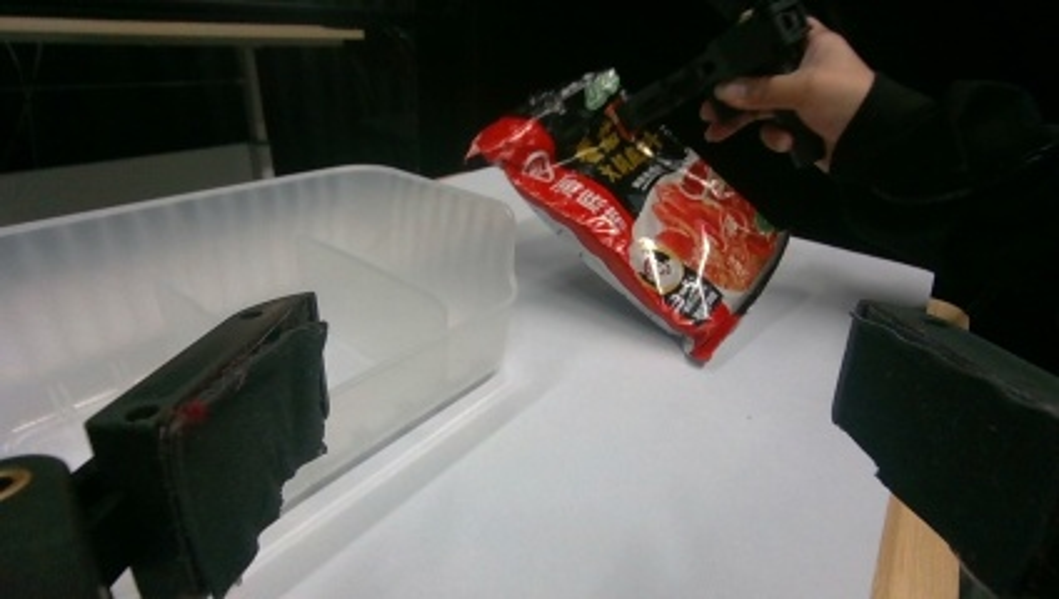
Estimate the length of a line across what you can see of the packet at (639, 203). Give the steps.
Real span ≈ 21.5 cm
Opposite edges: (527, 103), (750, 303)
Span in the image = sqrt((750 - 527)^2 + (303 - 103)^2) = 300 px
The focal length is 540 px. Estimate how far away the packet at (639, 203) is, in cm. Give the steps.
Distance from the camera = focal length * real span / span in the image = 540 * 21.5 / 300 = 38.7 cm
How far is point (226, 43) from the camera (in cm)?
114.7
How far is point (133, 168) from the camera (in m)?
1.521
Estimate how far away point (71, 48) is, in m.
1.430
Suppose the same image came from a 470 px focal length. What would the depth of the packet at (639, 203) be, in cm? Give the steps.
Distance from the camera = focal length * real span / span in the image = 470 * 21.5 / 300 = 33.7 cm
